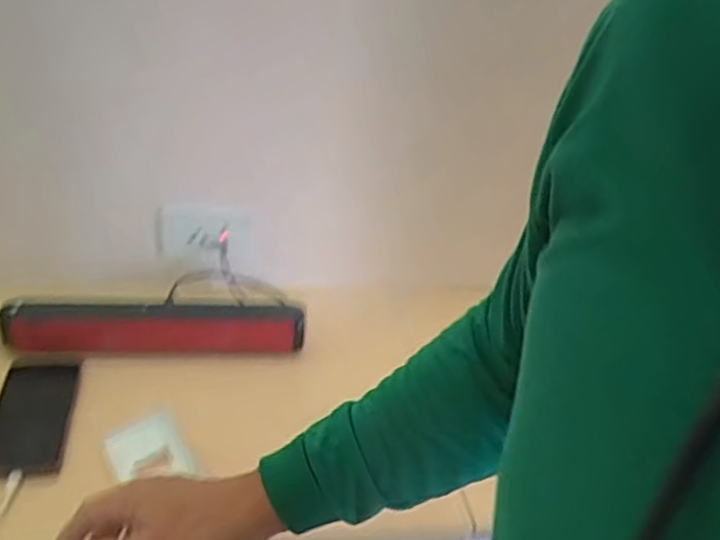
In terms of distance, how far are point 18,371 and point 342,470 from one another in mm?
450

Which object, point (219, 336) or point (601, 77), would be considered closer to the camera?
point (601, 77)

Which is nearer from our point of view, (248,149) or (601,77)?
(601,77)

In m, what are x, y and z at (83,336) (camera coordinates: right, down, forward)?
(-0.307, 0.073, 0.749)

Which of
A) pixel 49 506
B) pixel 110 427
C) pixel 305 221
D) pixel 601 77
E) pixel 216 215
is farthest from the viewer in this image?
pixel 305 221

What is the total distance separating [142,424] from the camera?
661 mm

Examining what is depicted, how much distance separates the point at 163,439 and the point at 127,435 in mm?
34

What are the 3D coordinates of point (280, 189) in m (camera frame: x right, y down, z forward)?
(-0.104, -0.106, 0.888)

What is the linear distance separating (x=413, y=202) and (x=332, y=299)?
164 millimetres

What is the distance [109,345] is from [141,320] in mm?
44

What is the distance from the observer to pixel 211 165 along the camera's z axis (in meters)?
0.78

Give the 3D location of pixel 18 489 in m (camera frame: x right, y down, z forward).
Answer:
(-0.308, 0.198, 0.610)

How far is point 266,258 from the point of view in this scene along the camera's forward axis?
3.129 ft

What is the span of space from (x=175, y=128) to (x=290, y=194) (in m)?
0.26

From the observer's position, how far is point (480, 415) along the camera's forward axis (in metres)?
0.45

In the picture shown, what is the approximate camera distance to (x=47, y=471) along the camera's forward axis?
2.067 ft

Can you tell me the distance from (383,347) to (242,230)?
244 millimetres

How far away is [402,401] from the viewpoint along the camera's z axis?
45.6 centimetres

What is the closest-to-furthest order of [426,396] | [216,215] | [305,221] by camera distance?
[426,396] < [216,215] < [305,221]

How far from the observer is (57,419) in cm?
68.0

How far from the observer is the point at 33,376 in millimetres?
729

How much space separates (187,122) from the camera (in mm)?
658

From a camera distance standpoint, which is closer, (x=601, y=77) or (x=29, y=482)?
(x=601, y=77)
